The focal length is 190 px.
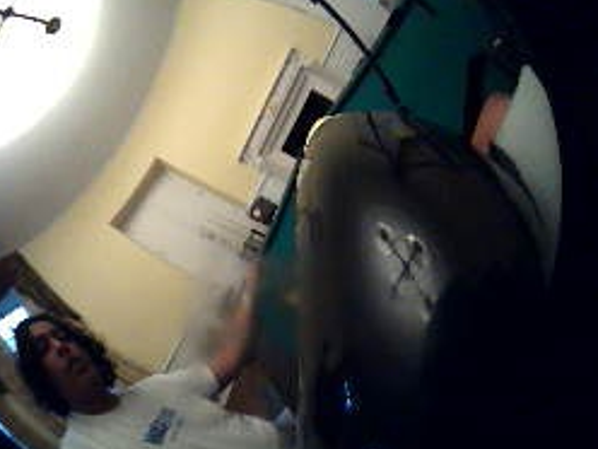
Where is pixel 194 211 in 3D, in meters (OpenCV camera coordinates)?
(-1.843, -0.195, 2.971)

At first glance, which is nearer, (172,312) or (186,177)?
(172,312)

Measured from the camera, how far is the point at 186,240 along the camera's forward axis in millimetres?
2754

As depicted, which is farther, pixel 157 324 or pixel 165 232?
pixel 165 232

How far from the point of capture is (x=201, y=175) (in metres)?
2.85

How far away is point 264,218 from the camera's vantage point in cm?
299.5

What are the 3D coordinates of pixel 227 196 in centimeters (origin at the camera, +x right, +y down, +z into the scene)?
(-123.7, -47.7, 310.5)

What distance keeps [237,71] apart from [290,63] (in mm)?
897

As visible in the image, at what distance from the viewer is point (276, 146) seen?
9.816 ft

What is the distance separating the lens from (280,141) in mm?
2964

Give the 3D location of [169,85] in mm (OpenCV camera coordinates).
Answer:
(-2138, -2441, 2138)

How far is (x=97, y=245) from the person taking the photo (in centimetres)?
169.8

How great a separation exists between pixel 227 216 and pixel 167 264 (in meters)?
1.37

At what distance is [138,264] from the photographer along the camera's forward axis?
2008mm

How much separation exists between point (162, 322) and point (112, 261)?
113.9cm

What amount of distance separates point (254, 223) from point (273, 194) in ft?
2.20

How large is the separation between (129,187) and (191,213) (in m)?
1.28

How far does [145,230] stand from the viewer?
8.036 feet

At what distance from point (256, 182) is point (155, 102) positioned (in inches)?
96.93

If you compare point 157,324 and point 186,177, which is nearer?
point 157,324

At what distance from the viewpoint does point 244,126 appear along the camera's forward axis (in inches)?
106.77
